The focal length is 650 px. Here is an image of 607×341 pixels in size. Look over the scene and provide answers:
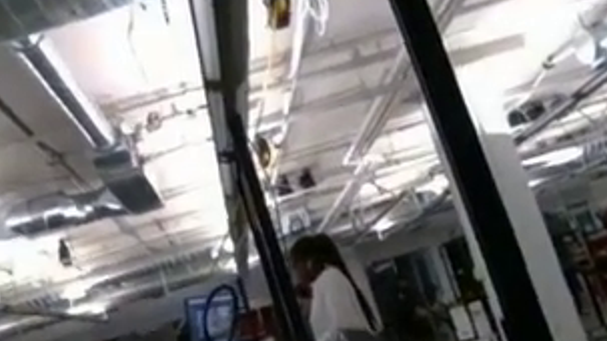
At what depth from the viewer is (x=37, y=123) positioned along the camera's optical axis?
14.029ft

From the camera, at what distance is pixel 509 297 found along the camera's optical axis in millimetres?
810

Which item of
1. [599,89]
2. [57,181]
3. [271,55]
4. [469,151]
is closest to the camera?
[469,151]

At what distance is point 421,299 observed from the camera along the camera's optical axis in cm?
536.4

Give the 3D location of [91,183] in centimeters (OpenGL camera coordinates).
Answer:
(-175.5, -10.0, -520.9)

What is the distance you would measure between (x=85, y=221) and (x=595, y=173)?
4.18 meters

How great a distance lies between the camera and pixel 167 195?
5.47 meters

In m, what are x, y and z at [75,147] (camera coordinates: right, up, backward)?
(-1.707, 0.179, -4.718)

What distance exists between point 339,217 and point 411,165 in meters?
0.76

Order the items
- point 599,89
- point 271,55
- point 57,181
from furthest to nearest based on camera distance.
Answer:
point 599,89 > point 57,181 > point 271,55

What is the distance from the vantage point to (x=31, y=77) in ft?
12.45

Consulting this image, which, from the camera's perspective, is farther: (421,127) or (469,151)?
(421,127)

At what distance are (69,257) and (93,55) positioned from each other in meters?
2.22

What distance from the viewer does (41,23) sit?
2720 mm

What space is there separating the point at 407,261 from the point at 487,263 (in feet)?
15.59

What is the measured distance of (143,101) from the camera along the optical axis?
458.7 centimetres

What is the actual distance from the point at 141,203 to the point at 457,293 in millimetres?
2695

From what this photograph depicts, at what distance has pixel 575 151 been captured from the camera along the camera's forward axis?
5.62 metres

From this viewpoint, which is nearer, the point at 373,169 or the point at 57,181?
the point at 57,181

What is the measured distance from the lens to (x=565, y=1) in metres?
4.92

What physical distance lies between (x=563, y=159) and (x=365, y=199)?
1.59 m

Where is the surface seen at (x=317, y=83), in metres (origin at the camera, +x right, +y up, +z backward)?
(0.084, 0.638, -5.019)

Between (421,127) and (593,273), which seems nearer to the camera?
(593,273)
